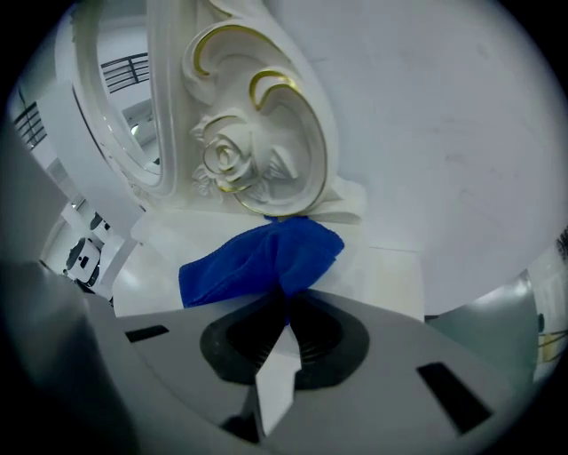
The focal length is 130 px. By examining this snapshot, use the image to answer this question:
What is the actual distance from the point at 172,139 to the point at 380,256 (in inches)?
11.74

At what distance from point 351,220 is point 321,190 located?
6.0 centimetres

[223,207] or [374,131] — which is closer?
[374,131]

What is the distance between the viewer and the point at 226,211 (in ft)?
0.71

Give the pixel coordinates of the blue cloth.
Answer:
(262, 262)

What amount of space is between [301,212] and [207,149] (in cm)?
11.4

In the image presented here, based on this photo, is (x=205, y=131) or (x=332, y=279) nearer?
(x=205, y=131)

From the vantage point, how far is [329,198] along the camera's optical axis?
0.435 ft

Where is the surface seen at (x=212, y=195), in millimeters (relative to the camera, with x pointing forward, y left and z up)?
(188, 114, 46)

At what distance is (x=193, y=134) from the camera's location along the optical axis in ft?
0.34

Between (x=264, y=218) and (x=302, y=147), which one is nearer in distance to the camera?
(x=302, y=147)

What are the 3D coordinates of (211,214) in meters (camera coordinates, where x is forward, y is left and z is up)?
(0.240, 0.146, 0.020)

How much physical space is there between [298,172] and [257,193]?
57 mm

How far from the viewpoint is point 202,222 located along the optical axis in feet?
0.82

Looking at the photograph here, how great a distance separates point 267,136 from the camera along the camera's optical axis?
0.329 feet

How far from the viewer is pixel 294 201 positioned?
144 millimetres

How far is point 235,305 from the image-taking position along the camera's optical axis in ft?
0.24

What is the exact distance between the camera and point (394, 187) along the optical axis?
0.13 metres
